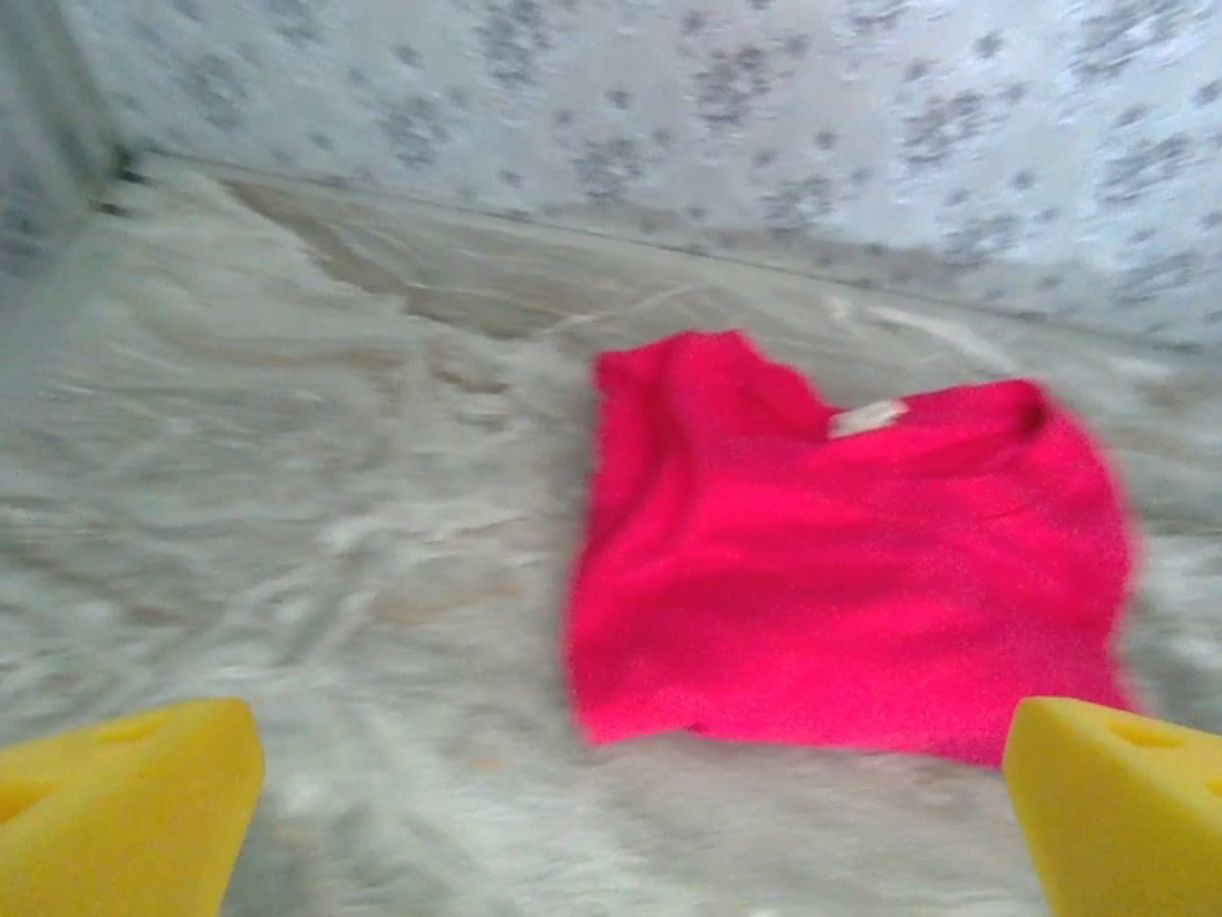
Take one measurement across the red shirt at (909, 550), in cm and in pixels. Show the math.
True size: about 25.6 cm
Edge pixels: (585, 532), (1132, 564)
Size in the image = sqrt((1132 - 585)^2 + (564 - 532)^2) = 548 px
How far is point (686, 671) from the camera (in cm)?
28.2
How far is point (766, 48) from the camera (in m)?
0.376
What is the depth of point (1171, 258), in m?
0.451
